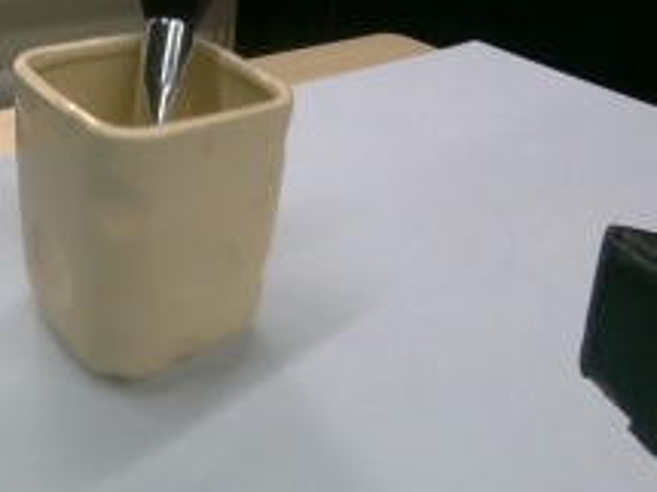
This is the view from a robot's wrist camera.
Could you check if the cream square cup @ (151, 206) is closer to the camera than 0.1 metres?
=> no
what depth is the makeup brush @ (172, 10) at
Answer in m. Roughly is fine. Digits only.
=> 0.24
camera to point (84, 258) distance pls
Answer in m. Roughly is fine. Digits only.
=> 0.21
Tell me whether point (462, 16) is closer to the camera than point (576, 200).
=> no
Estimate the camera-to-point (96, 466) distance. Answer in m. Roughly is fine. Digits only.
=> 0.22
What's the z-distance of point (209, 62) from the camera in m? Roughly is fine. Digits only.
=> 0.26
